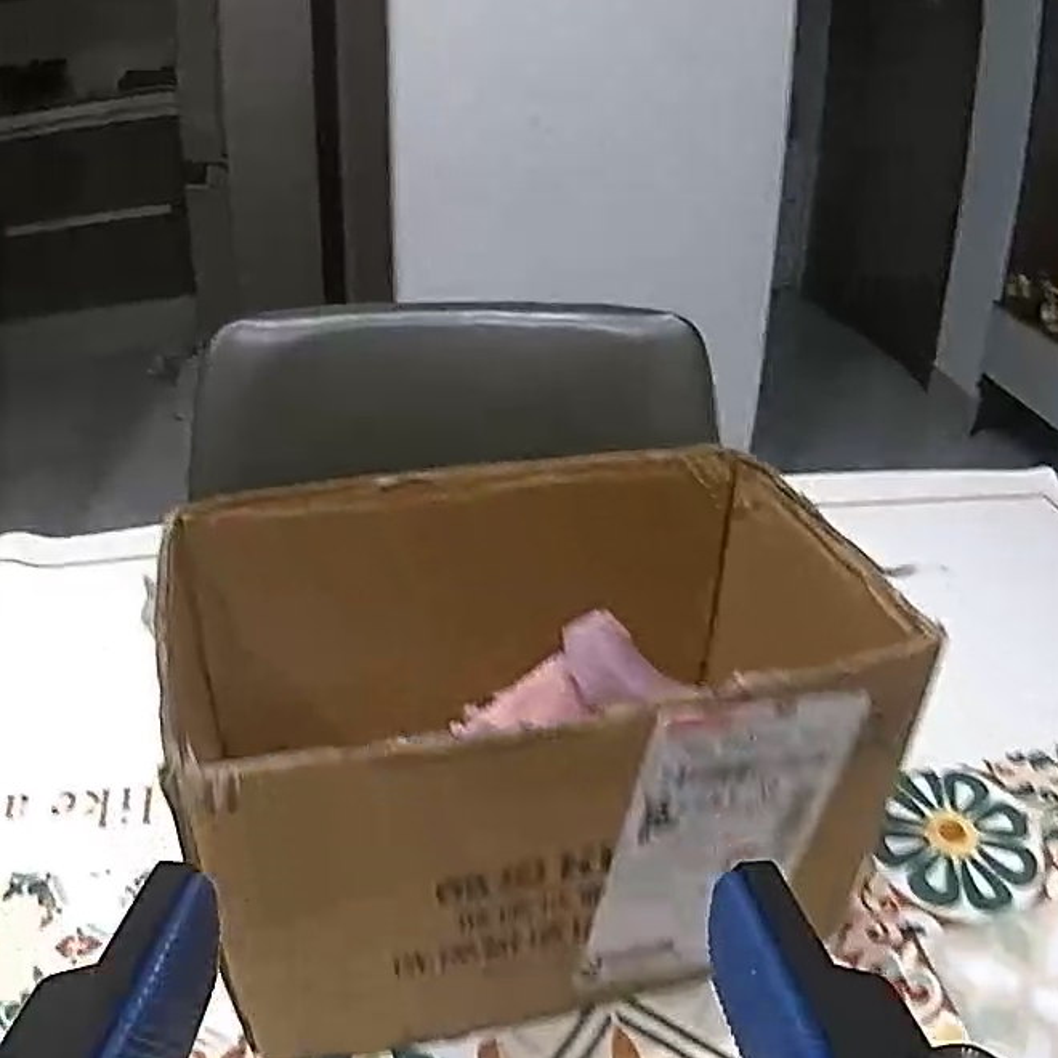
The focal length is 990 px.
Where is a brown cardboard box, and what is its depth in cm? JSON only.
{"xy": [407, 880], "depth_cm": 27.3}
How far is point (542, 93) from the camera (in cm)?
121.6
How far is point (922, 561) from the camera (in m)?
0.599
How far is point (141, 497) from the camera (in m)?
2.115
